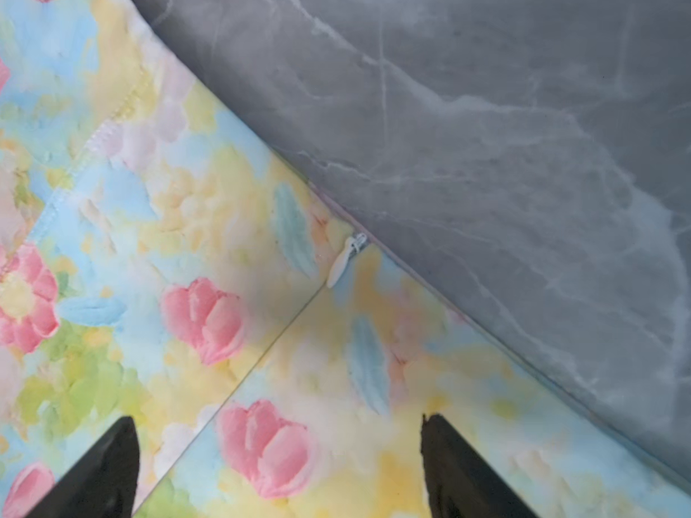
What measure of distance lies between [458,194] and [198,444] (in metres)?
0.129

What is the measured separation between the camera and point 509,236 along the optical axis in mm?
130

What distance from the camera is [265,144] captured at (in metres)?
0.132

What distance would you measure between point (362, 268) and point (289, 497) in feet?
0.273

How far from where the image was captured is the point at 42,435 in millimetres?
150

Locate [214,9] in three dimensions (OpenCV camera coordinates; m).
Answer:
(-0.049, -0.088, 0.128)

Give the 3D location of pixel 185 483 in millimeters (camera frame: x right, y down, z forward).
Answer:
(-63, 82, 147)

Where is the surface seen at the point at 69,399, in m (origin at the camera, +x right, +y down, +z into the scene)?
(-0.117, 0.056, 0.147)

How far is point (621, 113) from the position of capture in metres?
0.125

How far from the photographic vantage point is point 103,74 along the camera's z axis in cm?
13.3

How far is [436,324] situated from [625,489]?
6.8cm

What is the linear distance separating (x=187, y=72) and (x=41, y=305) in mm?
112

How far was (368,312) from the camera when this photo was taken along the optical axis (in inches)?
5.33

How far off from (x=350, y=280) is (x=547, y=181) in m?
0.068

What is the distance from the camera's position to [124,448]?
0.274ft

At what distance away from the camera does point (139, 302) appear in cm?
14.1

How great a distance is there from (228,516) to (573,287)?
0.142 metres

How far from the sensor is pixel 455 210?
13.1 centimetres
